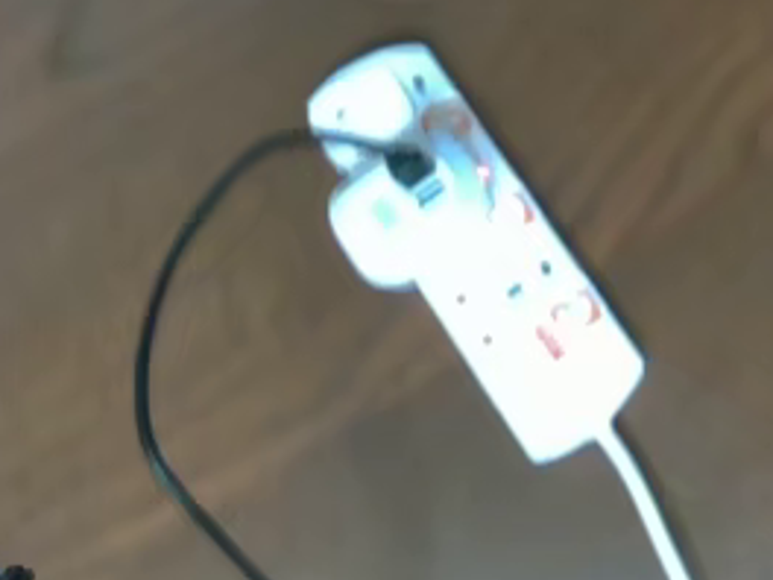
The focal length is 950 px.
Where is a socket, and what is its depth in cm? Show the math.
Pixel: (449, 235)
Edges: (335, 76), (590, 437)
Apparent size = sqrt((590 - 335)**2 + (437 - 76)**2) = 442 px
True size ~ 20.7 cm
Depth = focal length * true size / apparent size = 950 * 20.7 / 442 = 44.5 cm
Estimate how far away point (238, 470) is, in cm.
47.1
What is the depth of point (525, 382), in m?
0.425
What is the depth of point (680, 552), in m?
0.427
